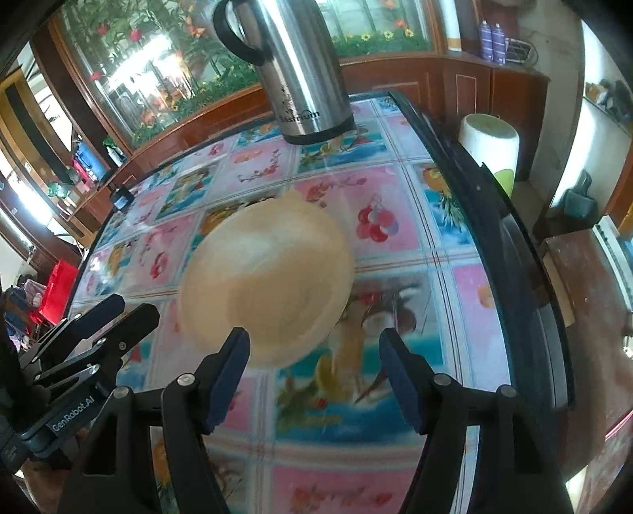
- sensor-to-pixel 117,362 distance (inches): 3
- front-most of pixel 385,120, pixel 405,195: pixel 405,195
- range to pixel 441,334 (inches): 6
